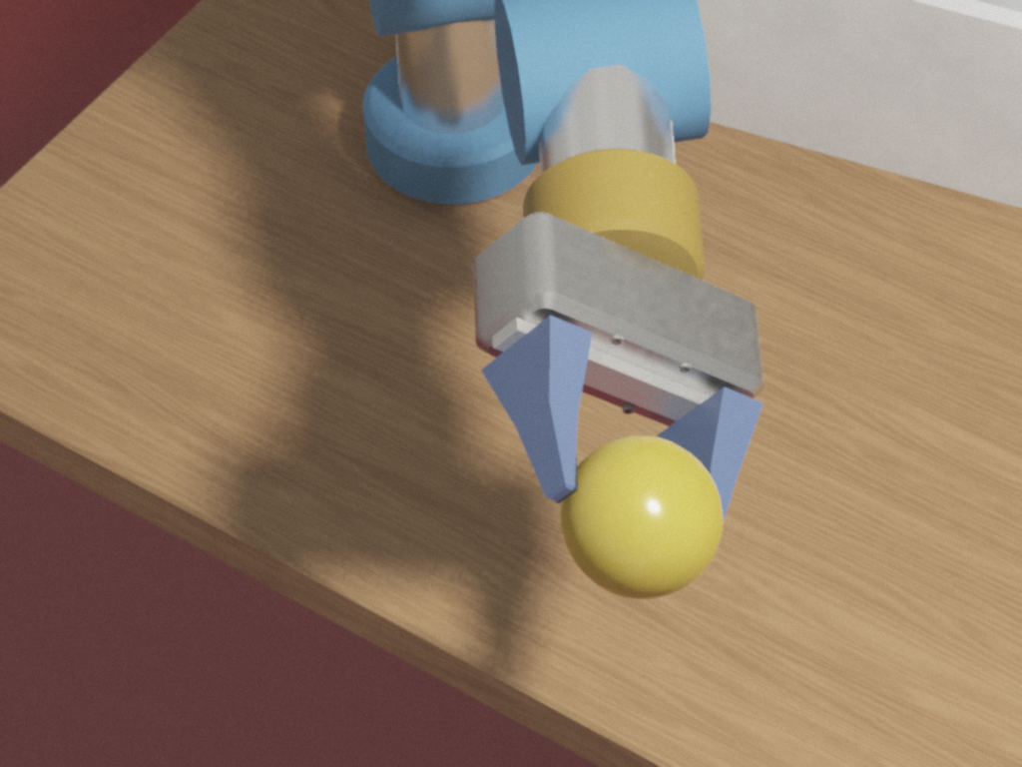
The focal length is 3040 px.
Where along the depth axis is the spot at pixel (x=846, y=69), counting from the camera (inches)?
60.9 inches.
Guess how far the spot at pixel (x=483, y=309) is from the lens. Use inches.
46.3 inches.
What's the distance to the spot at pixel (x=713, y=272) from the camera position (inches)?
60.8 inches.
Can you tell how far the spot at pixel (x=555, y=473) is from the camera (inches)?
44.6 inches.
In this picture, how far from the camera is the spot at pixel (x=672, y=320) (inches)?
46.7 inches.
